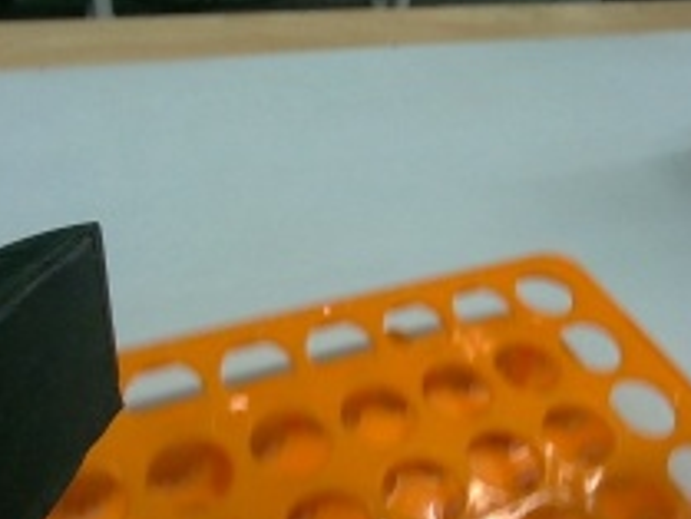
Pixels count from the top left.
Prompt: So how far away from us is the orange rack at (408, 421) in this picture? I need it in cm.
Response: approximately 17.6 centimeters

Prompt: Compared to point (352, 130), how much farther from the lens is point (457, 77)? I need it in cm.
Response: approximately 6.1 centimeters

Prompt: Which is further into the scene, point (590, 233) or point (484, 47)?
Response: point (484, 47)

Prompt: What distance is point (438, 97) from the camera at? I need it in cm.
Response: approximately 40.0 centimeters

